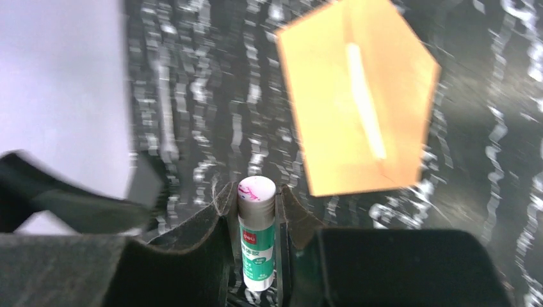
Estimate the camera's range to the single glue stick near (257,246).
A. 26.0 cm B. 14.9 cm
B
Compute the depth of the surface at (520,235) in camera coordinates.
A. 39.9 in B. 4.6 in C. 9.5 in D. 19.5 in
C
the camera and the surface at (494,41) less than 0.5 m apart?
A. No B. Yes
B
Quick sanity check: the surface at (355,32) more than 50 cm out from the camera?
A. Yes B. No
B
